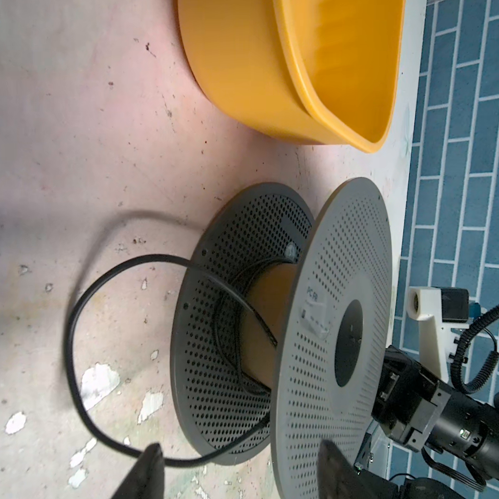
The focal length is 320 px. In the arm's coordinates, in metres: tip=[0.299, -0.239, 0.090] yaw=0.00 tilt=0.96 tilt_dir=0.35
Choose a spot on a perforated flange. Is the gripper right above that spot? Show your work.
Perforated flange: at (265, 219)
Where the gripper would land: (88, 375)
Offset right in the picture ~ 0.134 m
Offset up in the picture ~ 0.060 m
Picture right, in the arm's axes = (cos(yaw), sin(yaw)) = (cos(0.00), sin(0.00)) = (1.000, 0.000)
Picture up, in the arm's axes = (-sin(yaw), cos(yaw)) = (0.000, 1.000)
Move = offset right * picture right + offset up * picture up = 0.134 * (1.000, 0.000) + 0.060 * (0.000, 1.000) = (0.134, 0.060) m
New position = tip + move = (0.299, -0.239) + (0.134, 0.060) = (0.433, -0.179) m
Distance to move = sqrt(0.134**2 + 0.060**2) = 0.147 m
Lined up (within 0.02 m)? 0.147 >= 0.02, so no
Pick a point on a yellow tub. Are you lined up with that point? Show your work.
Yellow tub: at (290, 31)
Where the gripper would land: (88, 375)
Offset right in the picture ~ 0.047 m
Offset up in the picture ~ 0.126 m
Picture right, in the arm's axes = (cos(yaw), sin(yaw)) = (cos(0.00), sin(0.00)) = (1.000, 0.000)
Picture up, in the arm's axes = (-sin(yaw), cos(yaw)) = (0.000, 1.000)
Move = offset right * picture right + offset up * picture up = 0.047 * (1.000, 0.000) + 0.126 * (0.000, 1.000) = (0.047, 0.126) m
New position = tip + move = (0.299, -0.239) + (0.047, 0.126) = (0.346, -0.113) m
Distance to move = sqrt(0.047**2 + 0.126**2) = 0.134 m
Lined up (within 0.02 m)? 0.134 >= 0.02, so no
